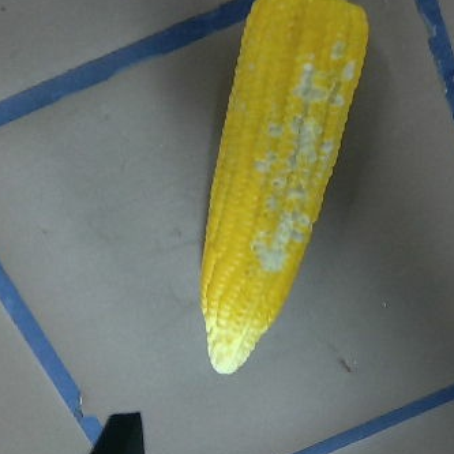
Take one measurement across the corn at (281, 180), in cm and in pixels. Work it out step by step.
True size ≈ 5.0 cm
Edges: (214, 166), (326, 190)
Apparent size = √((326 − 214)² + (190 − 166)²) = 115 px
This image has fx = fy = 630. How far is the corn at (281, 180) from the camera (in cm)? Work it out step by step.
Depth = focal length × true size / apparent size = 630 × 5.0 / 115 = 27.4 cm
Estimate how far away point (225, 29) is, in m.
0.284
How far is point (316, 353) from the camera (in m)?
0.343
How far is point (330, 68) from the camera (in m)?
0.248
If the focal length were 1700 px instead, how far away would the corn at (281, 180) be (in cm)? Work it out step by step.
Depth = focal length × true size / apparent size = 1700 × 5.0 / 115 = 73.9 cm
